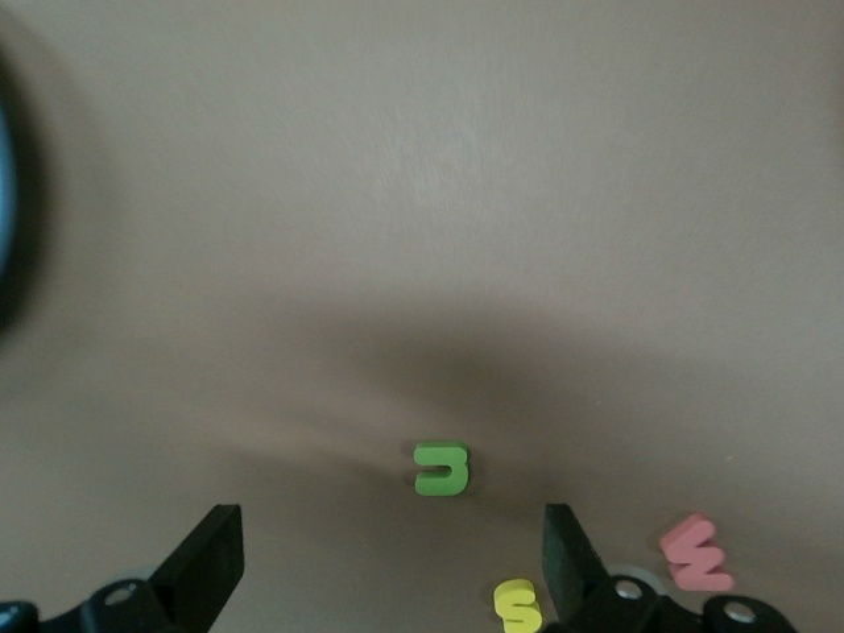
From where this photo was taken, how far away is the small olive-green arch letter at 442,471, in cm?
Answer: Around 23.7 cm.
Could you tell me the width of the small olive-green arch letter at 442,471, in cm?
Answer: My estimate is 2.4 cm.
